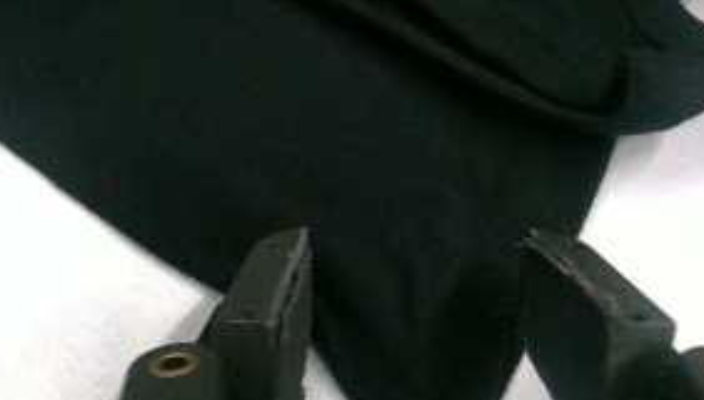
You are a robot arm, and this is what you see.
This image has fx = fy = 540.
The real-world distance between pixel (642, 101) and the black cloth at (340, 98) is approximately 0.069 m.
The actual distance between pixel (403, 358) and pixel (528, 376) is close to 0.026 m.
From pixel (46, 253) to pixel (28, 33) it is 0.061 m.
